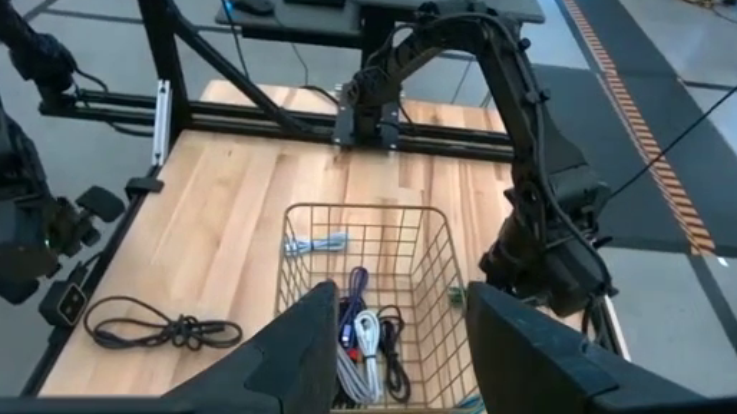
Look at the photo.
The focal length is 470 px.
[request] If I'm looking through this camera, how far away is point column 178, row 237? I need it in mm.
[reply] 731 millimetres.
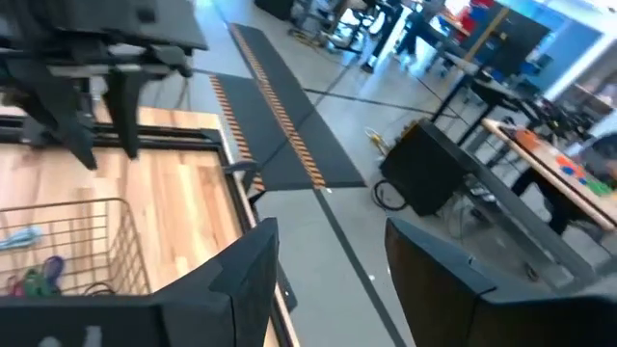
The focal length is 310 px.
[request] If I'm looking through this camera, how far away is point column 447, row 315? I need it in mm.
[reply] 71 millimetres.
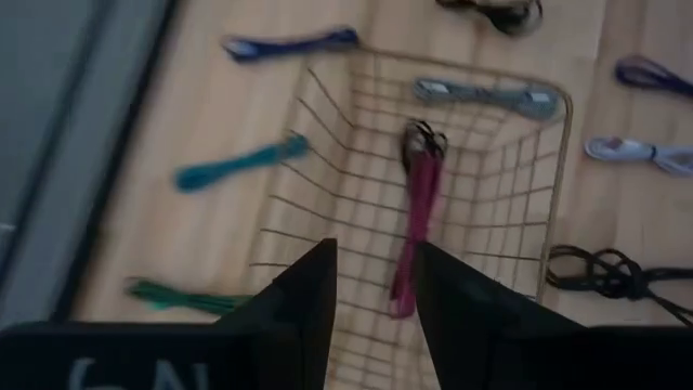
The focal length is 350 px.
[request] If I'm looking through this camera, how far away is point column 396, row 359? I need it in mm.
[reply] 371 millimetres.
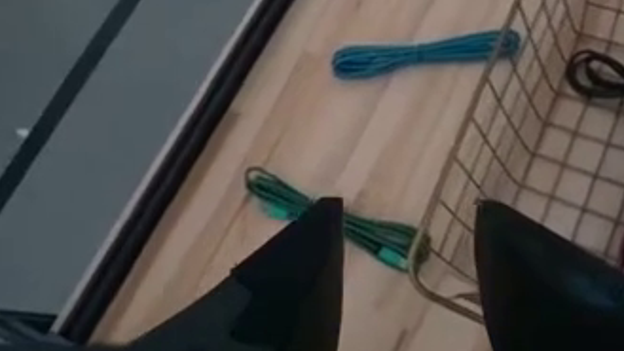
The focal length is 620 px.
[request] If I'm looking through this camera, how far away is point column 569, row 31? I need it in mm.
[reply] 502 millimetres.
